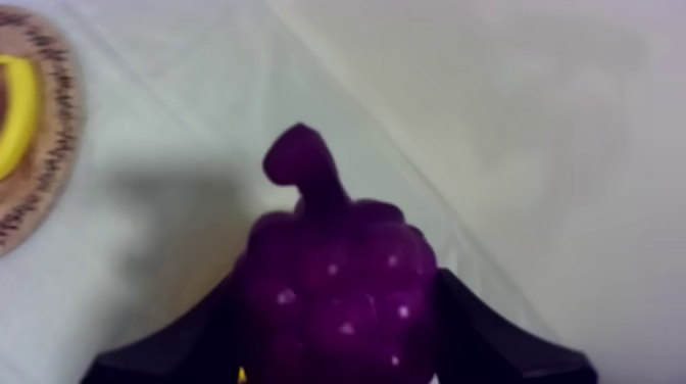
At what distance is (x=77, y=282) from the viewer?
0.33 meters

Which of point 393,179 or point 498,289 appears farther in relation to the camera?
point 498,289

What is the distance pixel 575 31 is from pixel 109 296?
536 mm

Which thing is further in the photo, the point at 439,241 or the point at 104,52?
the point at 439,241

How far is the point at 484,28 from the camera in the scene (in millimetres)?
372

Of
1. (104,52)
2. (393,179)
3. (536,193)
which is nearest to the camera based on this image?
(104,52)

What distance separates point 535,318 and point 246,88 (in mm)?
630

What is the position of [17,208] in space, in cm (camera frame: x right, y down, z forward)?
(-34.2, 1.6, 29.7)

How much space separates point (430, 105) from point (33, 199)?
472 mm

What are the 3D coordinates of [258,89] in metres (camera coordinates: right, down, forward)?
(-0.116, -0.127, 0.464)

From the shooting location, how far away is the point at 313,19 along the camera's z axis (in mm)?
479

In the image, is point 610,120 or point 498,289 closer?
point 610,120

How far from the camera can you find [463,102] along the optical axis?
0.45 meters

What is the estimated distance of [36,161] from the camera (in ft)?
1.03

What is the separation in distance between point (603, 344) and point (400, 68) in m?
0.65

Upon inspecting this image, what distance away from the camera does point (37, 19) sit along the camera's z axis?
319mm

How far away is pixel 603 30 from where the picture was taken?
0.30 m

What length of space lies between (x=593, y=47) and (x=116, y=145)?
500 millimetres

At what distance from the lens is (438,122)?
49.5 cm

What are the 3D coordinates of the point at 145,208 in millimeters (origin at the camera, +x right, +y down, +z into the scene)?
(-221, 16, 380)

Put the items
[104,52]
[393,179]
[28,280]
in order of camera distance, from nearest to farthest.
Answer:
[28,280] → [104,52] → [393,179]

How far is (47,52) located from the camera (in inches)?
12.78

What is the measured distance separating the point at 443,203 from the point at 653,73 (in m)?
0.35
